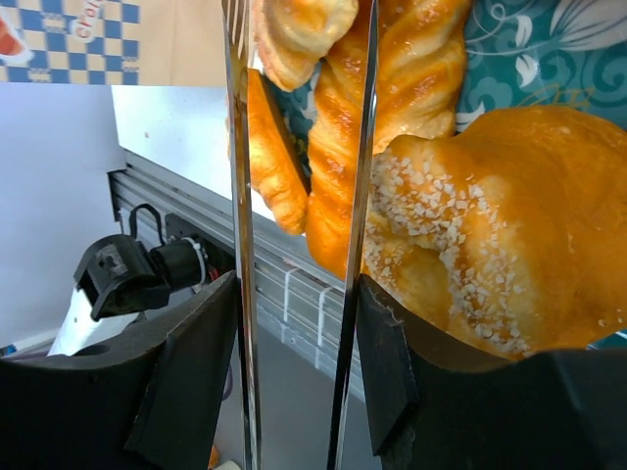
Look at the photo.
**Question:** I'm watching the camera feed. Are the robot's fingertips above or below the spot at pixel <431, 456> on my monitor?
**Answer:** Above.

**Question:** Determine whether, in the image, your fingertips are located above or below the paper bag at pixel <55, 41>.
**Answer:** Below.

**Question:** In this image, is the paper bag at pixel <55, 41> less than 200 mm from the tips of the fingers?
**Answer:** No.

